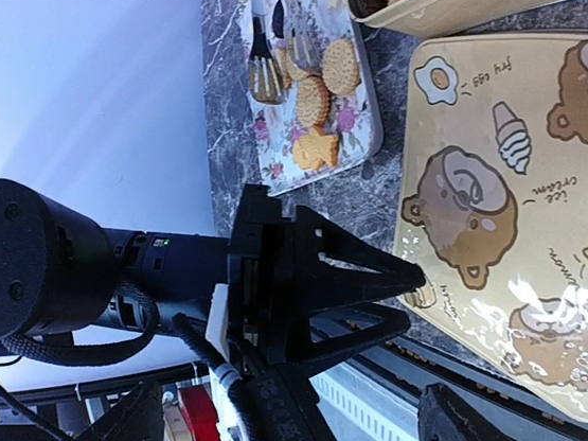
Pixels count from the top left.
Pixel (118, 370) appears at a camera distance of 71.1 cm.
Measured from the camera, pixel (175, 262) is 16.6 cm away.
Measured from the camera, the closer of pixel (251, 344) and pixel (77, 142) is pixel (251, 344).
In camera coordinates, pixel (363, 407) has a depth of 31.9 cm.
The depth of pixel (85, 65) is 62.8 cm.
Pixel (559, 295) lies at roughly 14.3 cm from the camera.
